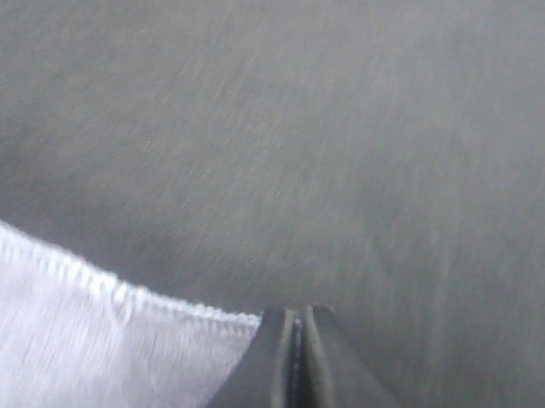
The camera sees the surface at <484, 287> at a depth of 28.9 cm.
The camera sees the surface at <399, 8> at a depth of 38.9 cm.
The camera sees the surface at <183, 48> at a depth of 30.6 cm.
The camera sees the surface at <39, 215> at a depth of 23.6 cm.
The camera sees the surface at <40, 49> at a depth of 27.6 cm.
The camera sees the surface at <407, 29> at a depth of 38.2 cm.
